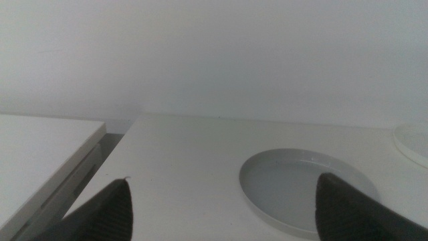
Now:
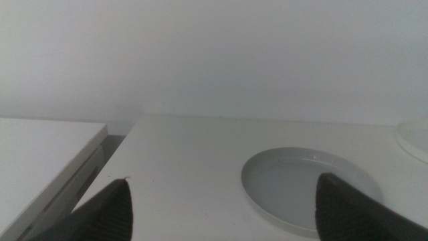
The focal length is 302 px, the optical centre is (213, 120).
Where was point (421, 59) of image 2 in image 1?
[420, 63]
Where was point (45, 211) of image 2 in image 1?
[42, 208]
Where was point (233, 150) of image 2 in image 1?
[231, 150]
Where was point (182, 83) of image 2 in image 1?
[182, 82]
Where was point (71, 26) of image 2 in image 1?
[71, 24]
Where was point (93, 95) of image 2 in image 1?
[92, 93]
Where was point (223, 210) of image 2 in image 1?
[221, 210]
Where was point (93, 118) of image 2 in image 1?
[92, 116]
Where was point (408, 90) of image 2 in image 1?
[407, 93]
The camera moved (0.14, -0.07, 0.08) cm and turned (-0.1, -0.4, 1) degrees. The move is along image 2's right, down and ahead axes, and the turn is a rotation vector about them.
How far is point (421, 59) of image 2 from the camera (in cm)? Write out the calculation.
Match in image 1: (420, 63)
Lens distortion: small
With the camera's turn undone = (420, 63) rotated by (0.1, 0.4, -1) degrees = (422, 59)
Disparity in x = 422 − 421 = 1 px, too small to triangulate
Estimated depth ≈ 57.9 cm
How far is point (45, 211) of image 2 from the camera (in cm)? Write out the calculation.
Match in image 1: (42, 208)
Lens distortion: small
With the camera's turn undone = (42, 208) rotated by (0.1, 0.4, -1) degrees = (46, 210)
Disparity in x = 46 − 45 = 1 px, too small to triangulate
Estimated depth ≈ 41.8 cm
